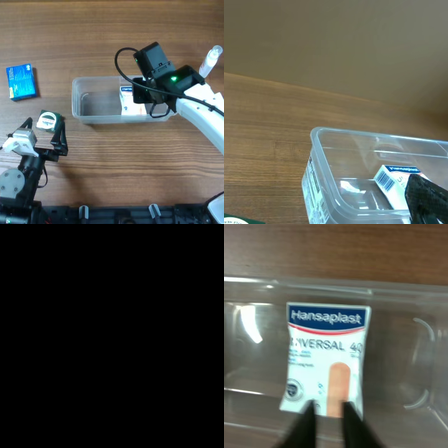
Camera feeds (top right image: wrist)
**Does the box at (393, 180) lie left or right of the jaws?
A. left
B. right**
B. right

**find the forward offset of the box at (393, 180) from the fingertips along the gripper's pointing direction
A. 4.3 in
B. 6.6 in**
B. 6.6 in

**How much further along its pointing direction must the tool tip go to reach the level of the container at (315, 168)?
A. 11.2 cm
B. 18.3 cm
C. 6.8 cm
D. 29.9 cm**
A. 11.2 cm

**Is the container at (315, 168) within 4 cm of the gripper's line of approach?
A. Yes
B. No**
B. No

